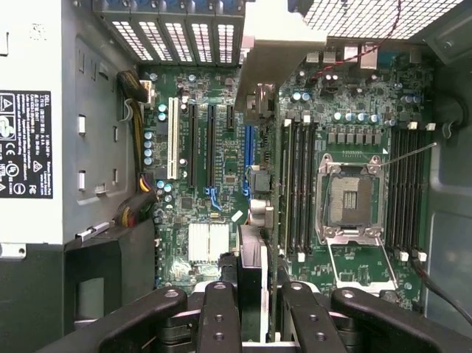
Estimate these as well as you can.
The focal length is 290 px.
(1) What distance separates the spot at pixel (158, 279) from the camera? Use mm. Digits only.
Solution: 324
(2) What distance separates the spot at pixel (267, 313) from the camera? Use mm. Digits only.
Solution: 118
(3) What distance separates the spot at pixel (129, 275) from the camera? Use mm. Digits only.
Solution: 226
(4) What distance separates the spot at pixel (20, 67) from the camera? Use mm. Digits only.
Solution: 170
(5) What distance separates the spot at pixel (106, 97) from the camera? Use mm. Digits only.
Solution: 238
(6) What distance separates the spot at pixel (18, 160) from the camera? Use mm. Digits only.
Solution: 172
